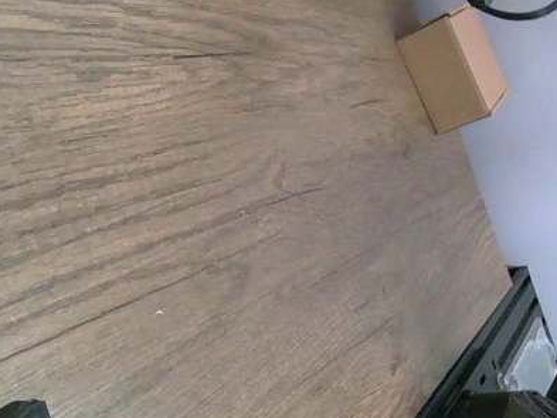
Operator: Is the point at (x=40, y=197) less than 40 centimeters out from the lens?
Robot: Yep
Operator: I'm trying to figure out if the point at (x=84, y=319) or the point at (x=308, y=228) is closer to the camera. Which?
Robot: The point at (x=84, y=319)
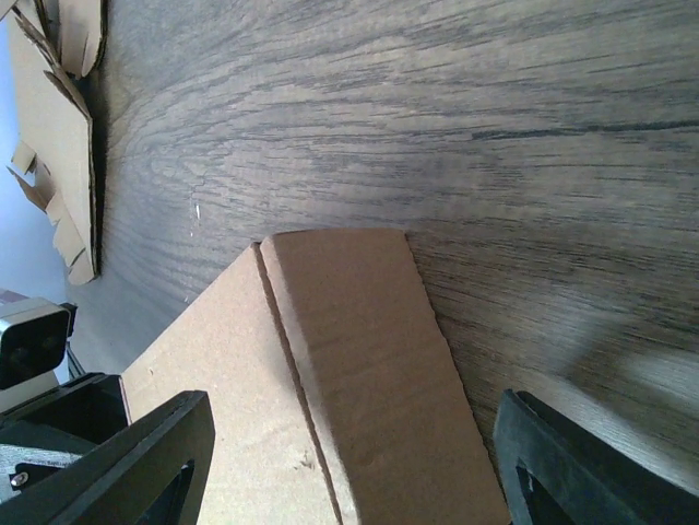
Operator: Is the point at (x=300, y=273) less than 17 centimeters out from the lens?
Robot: Yep
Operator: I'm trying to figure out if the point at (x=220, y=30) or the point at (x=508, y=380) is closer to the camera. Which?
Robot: The point at (x=508, y=380)
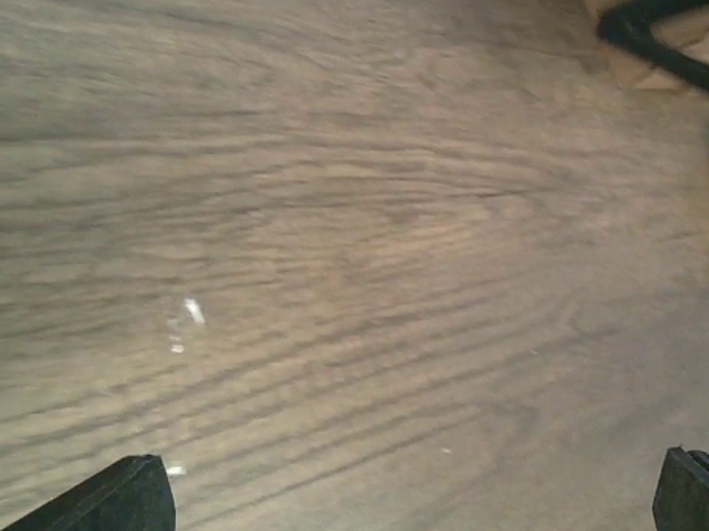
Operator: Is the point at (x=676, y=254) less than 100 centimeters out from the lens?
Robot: Yep
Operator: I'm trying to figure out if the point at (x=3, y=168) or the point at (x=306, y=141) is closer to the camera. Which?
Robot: The point at (x=3, y=168)
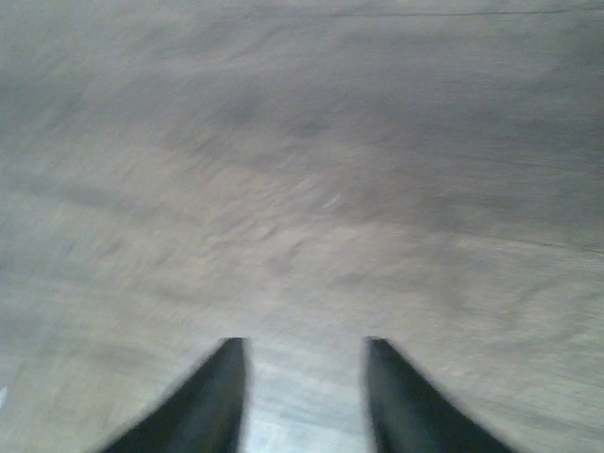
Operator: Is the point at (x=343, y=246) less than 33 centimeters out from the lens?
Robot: Yep
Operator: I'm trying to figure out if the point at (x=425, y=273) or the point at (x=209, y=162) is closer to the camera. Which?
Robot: The point at (x=425, y=273)
